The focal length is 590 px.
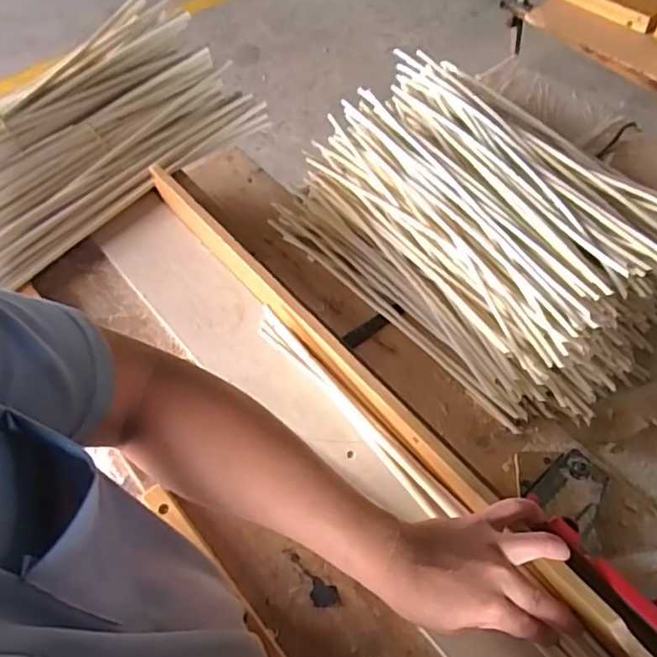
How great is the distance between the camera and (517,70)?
3.560 ft

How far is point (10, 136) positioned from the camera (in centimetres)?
73.3

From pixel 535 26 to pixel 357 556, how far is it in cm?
208.5

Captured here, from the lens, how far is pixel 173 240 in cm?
73.8

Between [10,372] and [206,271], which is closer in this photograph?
[10,372]

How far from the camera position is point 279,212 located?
90.3 cm

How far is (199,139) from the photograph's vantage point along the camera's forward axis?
80.4 cm

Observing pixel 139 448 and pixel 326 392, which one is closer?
pixel 139 448

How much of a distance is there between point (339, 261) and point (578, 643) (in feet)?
1.817

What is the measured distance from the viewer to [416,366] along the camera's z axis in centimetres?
74.5

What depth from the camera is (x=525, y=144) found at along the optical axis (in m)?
0.835

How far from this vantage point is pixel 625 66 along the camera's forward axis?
5.842 ft

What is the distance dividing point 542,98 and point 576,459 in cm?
71.6

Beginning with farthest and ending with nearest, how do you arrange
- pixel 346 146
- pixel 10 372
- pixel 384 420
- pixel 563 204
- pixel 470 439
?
pixel 346 146, pixel 563 204, pixel 470 439, pixel 384 420, pixel 10 372

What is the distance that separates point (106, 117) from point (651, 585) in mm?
811

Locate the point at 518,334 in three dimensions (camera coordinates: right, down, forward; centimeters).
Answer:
(22.9, 0.8, 69.0)

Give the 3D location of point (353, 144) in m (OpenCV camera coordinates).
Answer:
(0.038, -0.268, 0.860)

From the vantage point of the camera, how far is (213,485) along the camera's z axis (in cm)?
42.4

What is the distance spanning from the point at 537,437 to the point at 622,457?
0.107 meters

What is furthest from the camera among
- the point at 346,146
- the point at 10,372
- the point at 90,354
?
the point at 346,146

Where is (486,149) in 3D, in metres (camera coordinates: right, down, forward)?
(0.223, -0.251, 0.815)

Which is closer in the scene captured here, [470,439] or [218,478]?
[218,478]

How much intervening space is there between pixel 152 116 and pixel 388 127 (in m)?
0.320
